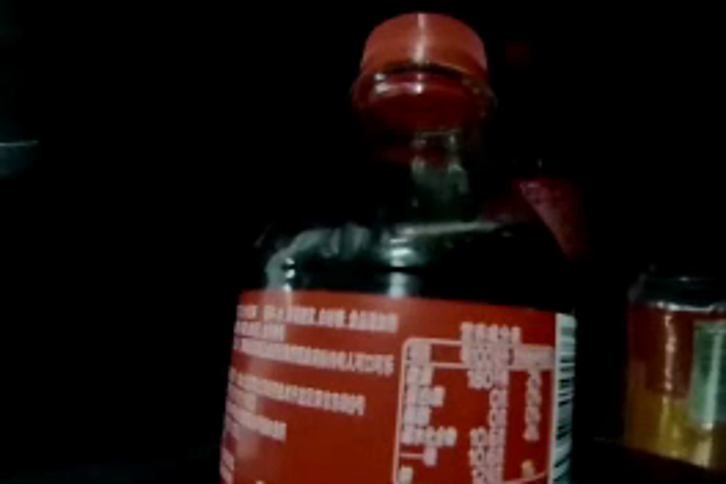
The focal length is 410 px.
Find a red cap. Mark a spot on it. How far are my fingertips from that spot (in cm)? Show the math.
Where the fingertips would meet: pixel (371, 413), depth ≈ 10.7 cm
Red cap: pixel (416, 39), depth ≈ 9.1 cm
Forward = object depth - fingertip depth = 9.1 - 10.7 = -1.6 cm
Right of the fingertips ≈ 1.2 cm
Down from the fingertips ≈ -9.4 cm
Distance = √(forward² + right² + down²) = √((-1.6)² + 1.2² + (-9.4)²) = 9.6 cm
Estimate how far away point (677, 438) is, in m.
0.117
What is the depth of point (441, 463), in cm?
6.2
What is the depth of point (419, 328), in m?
0.064
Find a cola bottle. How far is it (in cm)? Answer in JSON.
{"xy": [400, 400], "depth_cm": 6.2}
